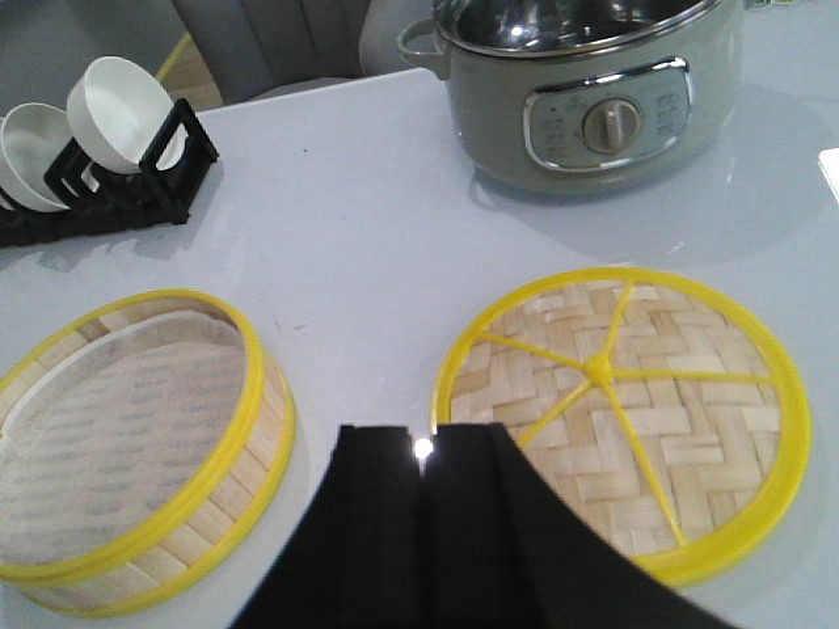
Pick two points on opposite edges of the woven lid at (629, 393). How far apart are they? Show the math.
Real span ≈ 21.7 cm
Edges: (497, 301), (787, 503)
Apparent span = √((787 − 497)² + (503 − 301)²) = 353 px
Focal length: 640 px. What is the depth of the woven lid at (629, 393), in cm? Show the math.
Distance from the camera = focal length × real span / apparent span = 640 × 21.7 / 353 = 39.3 cm
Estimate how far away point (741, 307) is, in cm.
42.1
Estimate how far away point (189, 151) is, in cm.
72.0
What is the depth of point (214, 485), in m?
0.388
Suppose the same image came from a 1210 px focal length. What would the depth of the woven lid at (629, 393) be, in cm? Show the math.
Distance from the camera = focal length × real span / apparent span = 1210 × 21.7 / 353 = 74.4 cm
